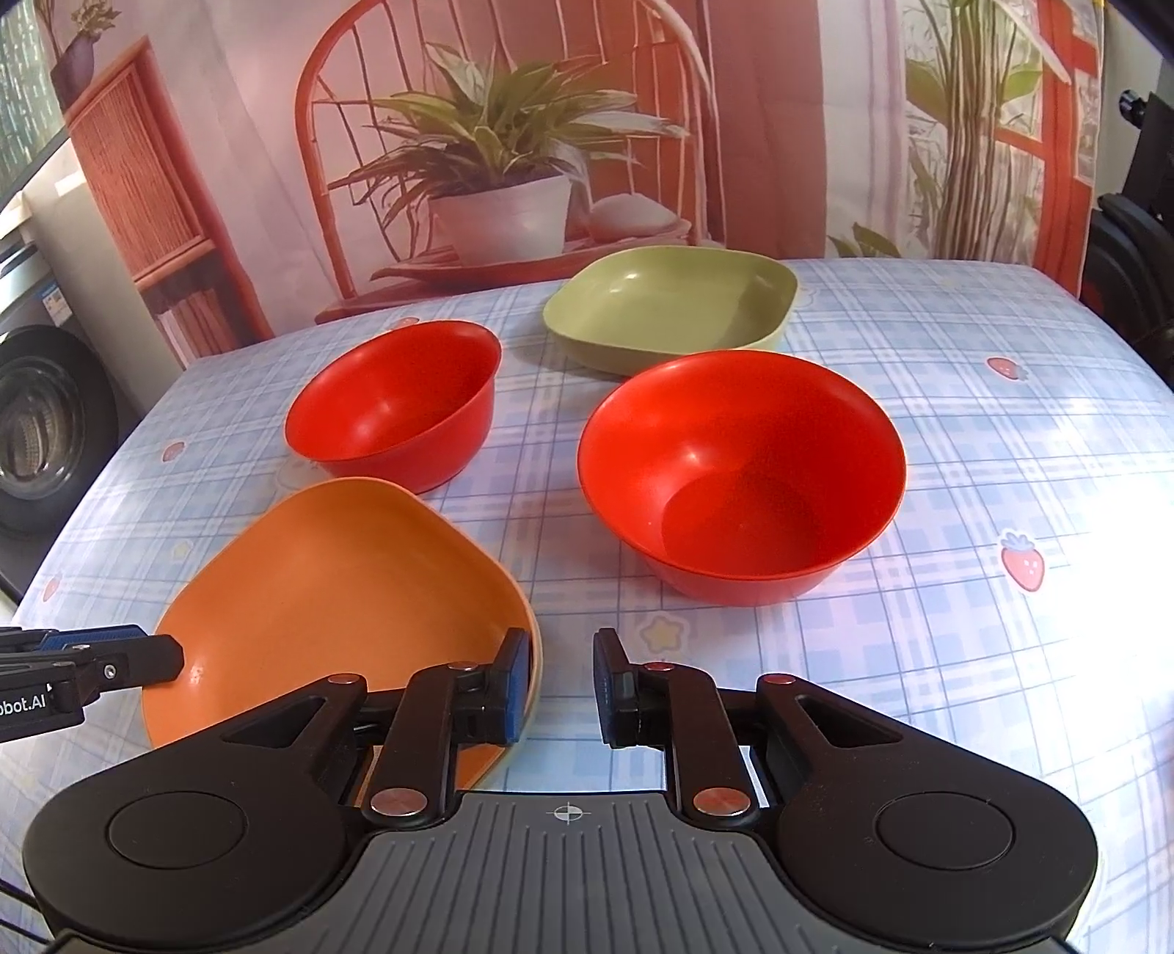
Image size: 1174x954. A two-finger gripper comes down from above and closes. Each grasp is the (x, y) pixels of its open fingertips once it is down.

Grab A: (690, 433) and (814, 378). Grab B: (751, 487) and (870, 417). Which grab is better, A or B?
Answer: B

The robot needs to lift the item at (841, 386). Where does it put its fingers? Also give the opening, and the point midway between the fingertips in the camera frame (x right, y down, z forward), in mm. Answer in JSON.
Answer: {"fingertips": [[718, 666], [740, 570]], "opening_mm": 38, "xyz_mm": [55, 34, 173]}

